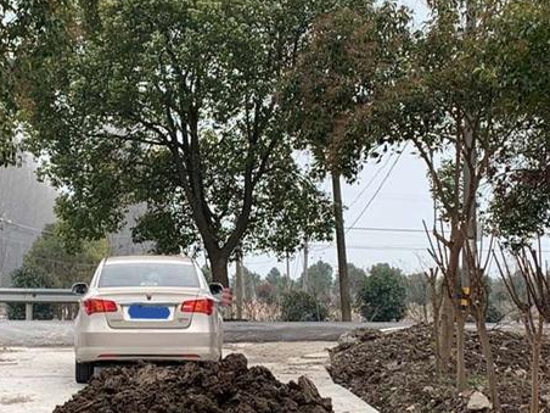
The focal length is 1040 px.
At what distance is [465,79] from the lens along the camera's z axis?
44.1ft

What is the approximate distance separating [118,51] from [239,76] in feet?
10.9

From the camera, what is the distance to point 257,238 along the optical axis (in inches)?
1202

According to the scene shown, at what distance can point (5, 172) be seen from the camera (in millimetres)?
63717

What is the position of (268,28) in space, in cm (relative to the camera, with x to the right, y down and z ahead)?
(-20, -476, 2844)

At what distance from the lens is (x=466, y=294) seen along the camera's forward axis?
10.7m

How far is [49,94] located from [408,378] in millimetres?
17754

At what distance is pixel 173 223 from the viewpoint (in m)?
30.1

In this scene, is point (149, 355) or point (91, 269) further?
point (91, 269)

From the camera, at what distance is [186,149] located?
28.8 meters

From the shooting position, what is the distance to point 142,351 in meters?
10.9

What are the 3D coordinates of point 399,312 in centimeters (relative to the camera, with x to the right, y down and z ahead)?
(365, 312, 3101)

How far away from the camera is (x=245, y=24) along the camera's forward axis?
26851 millimetres

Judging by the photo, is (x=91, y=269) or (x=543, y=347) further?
(x=91, y=269)

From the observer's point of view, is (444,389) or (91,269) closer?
(444,389)

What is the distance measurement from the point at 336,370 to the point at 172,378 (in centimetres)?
560

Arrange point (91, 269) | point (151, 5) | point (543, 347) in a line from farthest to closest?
1. point (91, 269)
2. point (151, 5)
3. point (543, 347)

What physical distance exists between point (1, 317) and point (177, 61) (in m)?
12.8

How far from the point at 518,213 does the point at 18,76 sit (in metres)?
15.8

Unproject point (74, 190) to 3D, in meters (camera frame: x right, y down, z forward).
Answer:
(-5.43, -0.44, 28.08)

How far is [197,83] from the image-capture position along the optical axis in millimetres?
27410

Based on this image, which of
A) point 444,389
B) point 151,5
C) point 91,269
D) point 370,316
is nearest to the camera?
point 444,389

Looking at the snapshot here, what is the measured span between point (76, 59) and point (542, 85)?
1846 cm
